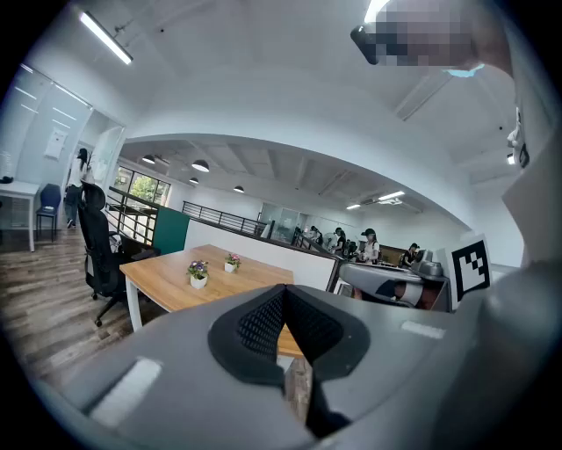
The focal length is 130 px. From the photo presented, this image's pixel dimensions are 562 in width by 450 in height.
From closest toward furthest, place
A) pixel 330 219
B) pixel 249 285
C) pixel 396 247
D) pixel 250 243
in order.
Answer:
pixel 249 285
pixel 250 243
pixel 396 247
pixel 330 219

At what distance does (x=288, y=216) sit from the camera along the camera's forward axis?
21.232ft

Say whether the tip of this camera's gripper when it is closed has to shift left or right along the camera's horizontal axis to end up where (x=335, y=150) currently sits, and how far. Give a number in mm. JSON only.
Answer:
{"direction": "right", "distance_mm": 616}

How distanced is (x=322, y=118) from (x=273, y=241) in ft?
5.605

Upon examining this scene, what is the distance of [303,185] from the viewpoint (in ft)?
19.817

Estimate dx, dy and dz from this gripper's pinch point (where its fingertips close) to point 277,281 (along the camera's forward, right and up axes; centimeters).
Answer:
(89.9, -4.9, -43.1)

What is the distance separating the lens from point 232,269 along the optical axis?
91.1cm

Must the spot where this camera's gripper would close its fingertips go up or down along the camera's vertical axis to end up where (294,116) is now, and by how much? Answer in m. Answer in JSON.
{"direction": "up", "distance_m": 1.438}

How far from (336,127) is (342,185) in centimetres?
393.9

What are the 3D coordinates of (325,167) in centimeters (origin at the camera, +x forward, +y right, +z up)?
(410.1, 140.1, 179.5)

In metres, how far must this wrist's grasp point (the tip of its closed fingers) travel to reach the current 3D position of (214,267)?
0.985

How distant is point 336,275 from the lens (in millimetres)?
1376

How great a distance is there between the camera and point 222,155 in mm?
4704

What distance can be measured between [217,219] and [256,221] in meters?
2.102

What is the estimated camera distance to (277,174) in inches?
226.69

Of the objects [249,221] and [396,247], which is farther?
[249,221]

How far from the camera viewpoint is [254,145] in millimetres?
1617

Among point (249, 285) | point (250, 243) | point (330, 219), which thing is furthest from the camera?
point (330, 219)

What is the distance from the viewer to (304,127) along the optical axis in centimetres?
145.6

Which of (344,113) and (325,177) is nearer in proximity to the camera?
(344,113)

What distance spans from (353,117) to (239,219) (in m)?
6.134

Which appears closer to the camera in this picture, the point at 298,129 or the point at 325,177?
the point at 298,129

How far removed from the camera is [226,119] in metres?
1.492

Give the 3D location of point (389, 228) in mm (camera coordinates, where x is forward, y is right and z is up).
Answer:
(4399, 4193, -294)

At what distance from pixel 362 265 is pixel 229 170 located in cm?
688.7

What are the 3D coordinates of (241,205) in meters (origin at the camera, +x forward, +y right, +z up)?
(6.496, -2.078, 0.826)

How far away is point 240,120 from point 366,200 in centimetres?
497.5
